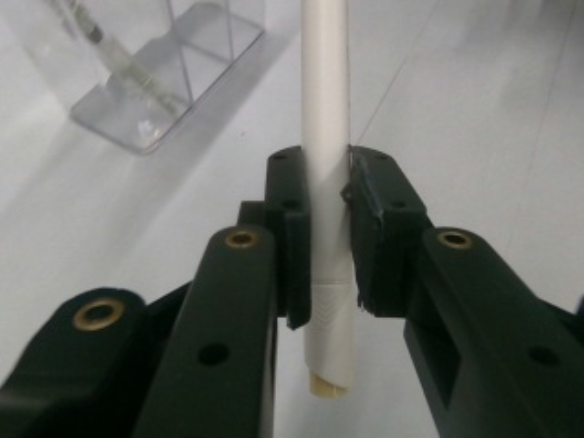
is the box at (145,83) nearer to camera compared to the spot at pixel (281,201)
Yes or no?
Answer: no
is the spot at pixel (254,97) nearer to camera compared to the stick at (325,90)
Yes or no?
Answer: no
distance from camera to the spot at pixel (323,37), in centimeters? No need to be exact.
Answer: 9 centimeters
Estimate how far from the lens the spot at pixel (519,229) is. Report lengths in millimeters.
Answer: 198 millimeters
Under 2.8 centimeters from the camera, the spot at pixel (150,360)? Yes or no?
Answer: no
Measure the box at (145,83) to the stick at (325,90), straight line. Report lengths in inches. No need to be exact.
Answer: 5 inches
